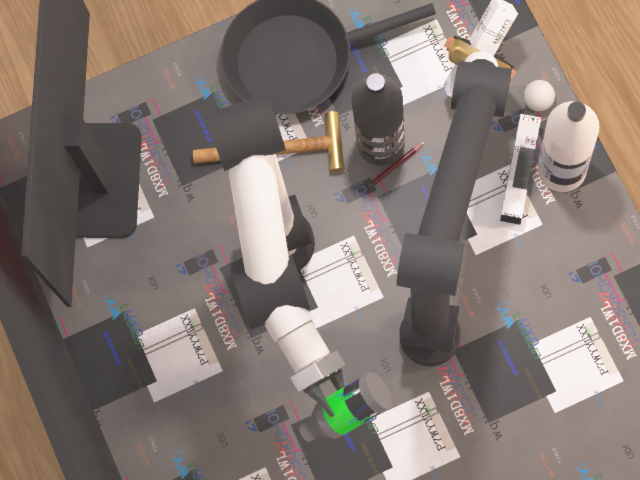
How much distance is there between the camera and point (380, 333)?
2979 millimetres

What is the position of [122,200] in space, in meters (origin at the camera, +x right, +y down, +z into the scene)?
(-0.362, -0.072, 3.067)

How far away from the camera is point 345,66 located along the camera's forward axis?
121.16 inches

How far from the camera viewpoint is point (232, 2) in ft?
12.94

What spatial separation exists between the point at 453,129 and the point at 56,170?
25.90 inches

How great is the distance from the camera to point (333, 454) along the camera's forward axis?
2926 mm

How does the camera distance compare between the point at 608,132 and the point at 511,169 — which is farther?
the point at 608,132

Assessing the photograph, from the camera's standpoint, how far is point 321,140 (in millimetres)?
3057

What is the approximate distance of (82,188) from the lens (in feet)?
10.10

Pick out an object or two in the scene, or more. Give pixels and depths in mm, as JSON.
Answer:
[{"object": "hammer", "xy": [301, 145], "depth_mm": 3058}, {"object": "bottle", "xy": [348, 408], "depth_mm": 2591}]

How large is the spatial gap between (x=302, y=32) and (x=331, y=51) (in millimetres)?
67

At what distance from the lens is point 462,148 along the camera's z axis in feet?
8.65

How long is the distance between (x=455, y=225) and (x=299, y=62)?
0.71 metres

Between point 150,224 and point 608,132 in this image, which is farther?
point 608,132

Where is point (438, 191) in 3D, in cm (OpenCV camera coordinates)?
(18.2, -7.5, 257.3)

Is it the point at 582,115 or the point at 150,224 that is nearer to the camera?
the point at 582,115

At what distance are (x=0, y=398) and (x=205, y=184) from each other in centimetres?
93.4

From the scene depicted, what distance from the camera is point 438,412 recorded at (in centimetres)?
293.4
